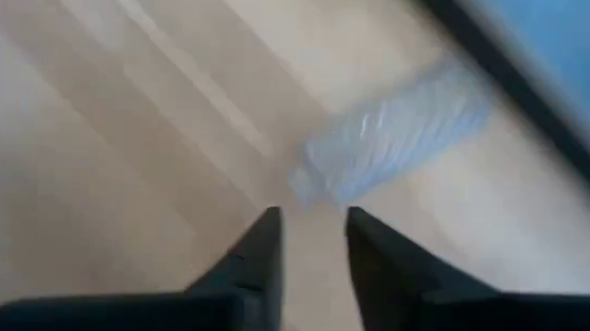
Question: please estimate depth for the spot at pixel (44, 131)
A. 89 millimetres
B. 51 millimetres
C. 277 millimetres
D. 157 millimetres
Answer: C

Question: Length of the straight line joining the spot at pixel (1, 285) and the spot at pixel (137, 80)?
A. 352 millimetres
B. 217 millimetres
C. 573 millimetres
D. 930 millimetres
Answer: B

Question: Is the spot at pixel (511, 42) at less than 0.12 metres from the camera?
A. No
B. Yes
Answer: A

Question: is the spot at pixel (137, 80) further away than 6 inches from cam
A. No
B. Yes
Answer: B

